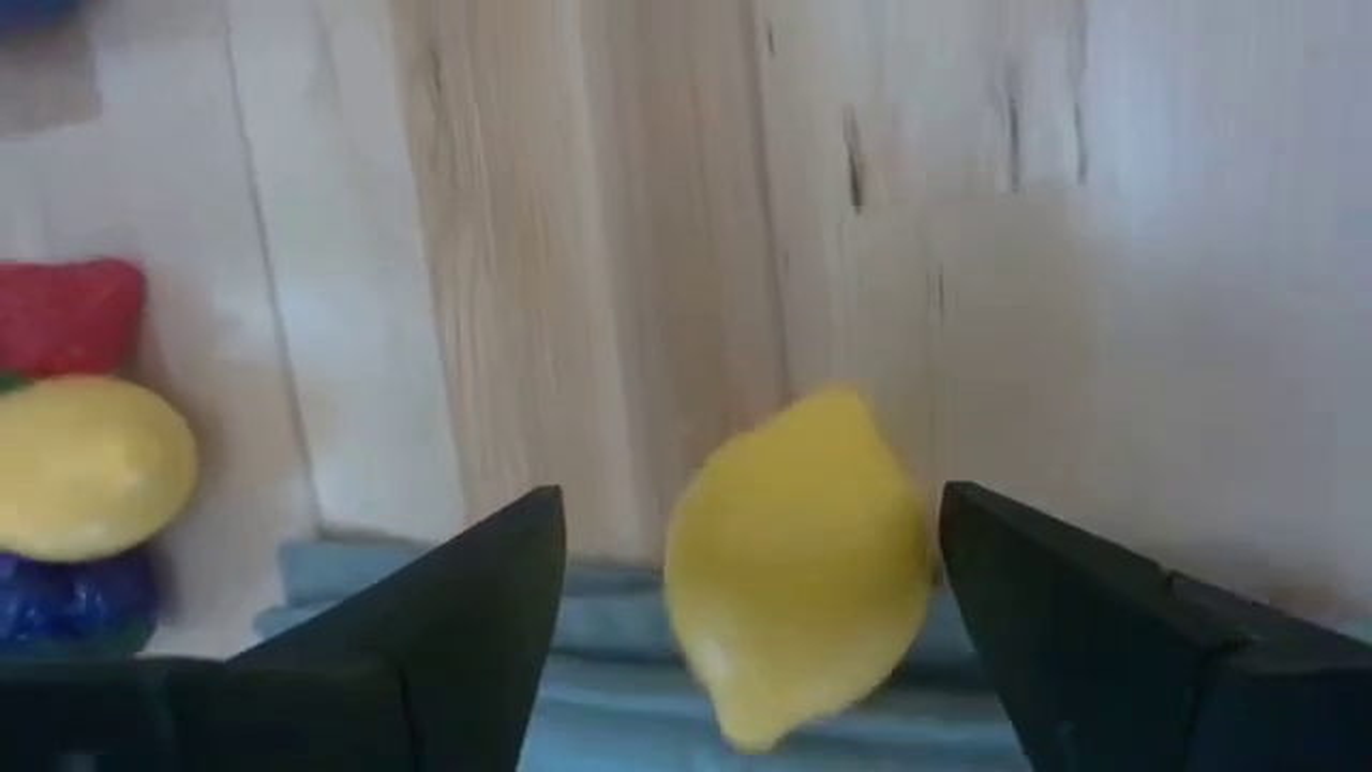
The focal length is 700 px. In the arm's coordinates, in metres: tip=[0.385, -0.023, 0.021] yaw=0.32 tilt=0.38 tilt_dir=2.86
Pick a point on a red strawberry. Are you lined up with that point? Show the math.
Red strawberry: pixel (73, 301)
Going straight down, the gripper lands at: (758, 506)
Gap right in the picture ≈ -0.174 m
Gap up in the picture ≈ 0.030 m
Picture right, in the arm's axes = (cos(yaw), sin(yaw)) = (cos(0.32), sin(0.32)) = (0.949, 0.315)
Picture up, in the arm's axes = (-sin(yaw), cos(yaw)) = (-0.315, 0.949)
Move = gap right × picture right + gap up × picture up = -0.174 × (0.949, 0.315) + 0.030 × (-0.315, 0.949) = (-0.175, -0.026) m
New position = tip + move = (0.385, -0.023) + (-0.175, -0.026) = (0.210, -0.049) m
Length of the move = √((-0.175)² + (-0.026)²) = 0.177 m
Lined up (within 0.02 m)? 0.177 ≥ 0.02, so no
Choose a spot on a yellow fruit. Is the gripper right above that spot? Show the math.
Yellow fruit: pixel (97, 442)
Going straight down, the gripper lands at: (758, 506)
Gap right in the picture ≈ -0.152 m
Gap up in the picture ≈ -0.001 m
Picture right, in the arm's axes = (cos(yaw), sin(yaw)) = (cos(0.32), sin(0.32)) = (0.949, 0.315)
Picture up, in the arm's axes = (-sin(yaw), cos(yaw)) = (-0.315, 0.949)
Move = gap right × picture right + gap up × picture up = -0.152 × (0.949, 0.315) + (-0.001) × (-0.315, 0.949) = (-0.144, -0.049) m
New position = tip + move = (0.385, -0.023) + (-0.144, -0.049) = (0.241, -0.072) m
Length of the move = √((-0.144)² + (-0.049)²) = 0.152 m
Lined up (within 0.02 m)? 0.152 ≥ 0.02, so no
